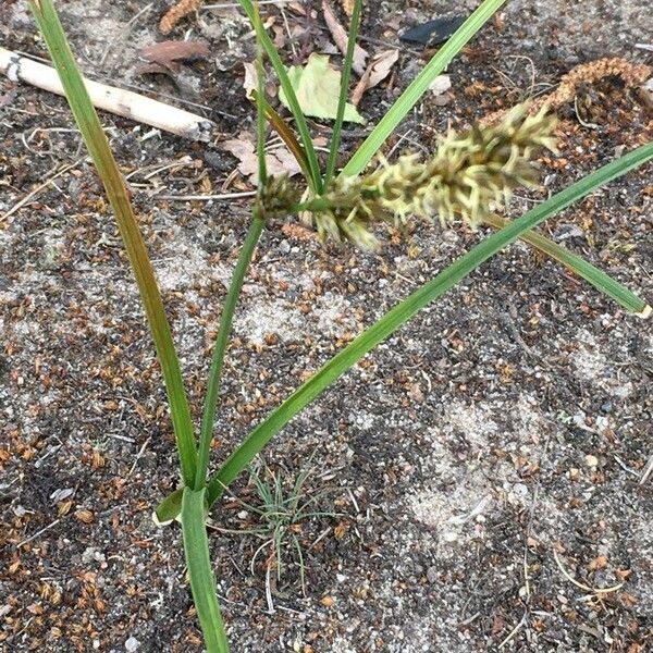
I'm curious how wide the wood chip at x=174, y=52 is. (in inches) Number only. 0.5
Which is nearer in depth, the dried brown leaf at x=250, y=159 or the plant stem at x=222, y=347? plant stem
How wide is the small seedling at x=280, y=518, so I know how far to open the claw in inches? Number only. 1.8
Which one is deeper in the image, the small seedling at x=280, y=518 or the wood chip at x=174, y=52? wood chip
